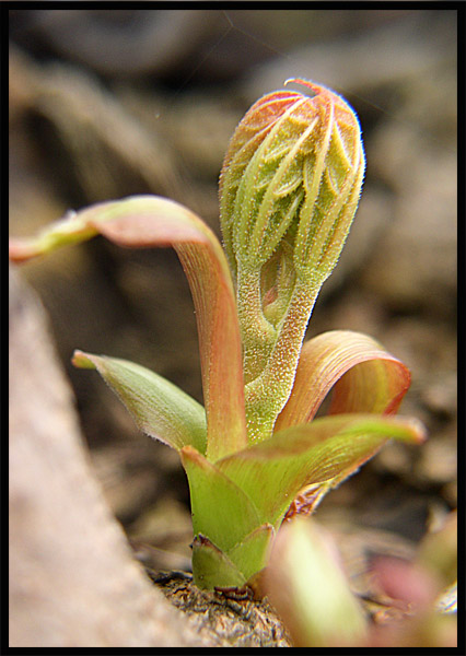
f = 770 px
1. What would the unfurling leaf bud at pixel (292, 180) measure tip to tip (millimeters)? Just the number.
20
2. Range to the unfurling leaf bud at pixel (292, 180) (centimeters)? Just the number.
7.9
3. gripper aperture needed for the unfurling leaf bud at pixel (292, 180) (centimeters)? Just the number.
1.4
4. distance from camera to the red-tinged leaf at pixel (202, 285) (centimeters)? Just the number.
7.9
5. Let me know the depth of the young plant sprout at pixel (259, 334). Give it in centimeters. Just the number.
8.3
